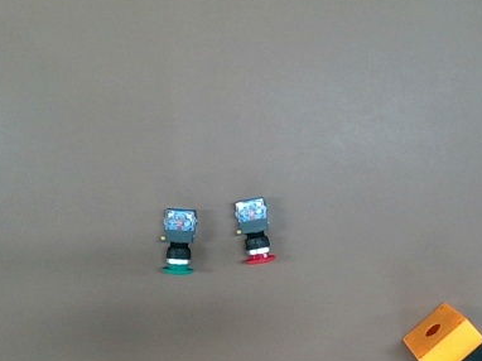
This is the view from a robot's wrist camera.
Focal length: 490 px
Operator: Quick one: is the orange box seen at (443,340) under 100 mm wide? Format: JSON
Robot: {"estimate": true}
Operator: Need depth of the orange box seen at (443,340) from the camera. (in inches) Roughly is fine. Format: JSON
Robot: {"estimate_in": 21}
